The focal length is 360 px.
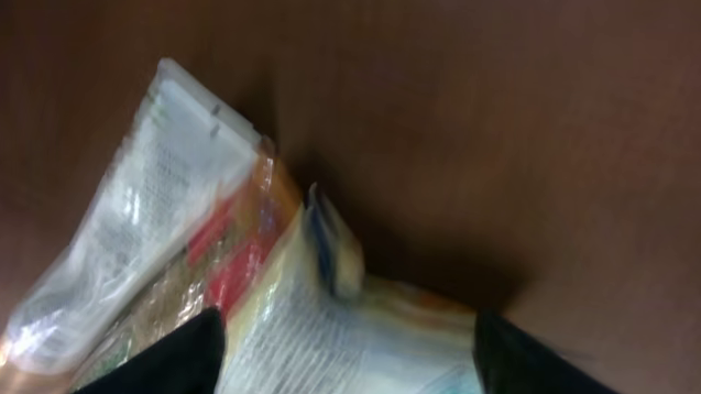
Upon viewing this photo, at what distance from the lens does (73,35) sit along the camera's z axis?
8.04 inches

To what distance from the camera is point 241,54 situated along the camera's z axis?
16.9 cm

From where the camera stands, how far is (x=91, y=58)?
0.200m

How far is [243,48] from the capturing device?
168 mm

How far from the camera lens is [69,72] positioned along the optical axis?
8.12 inches
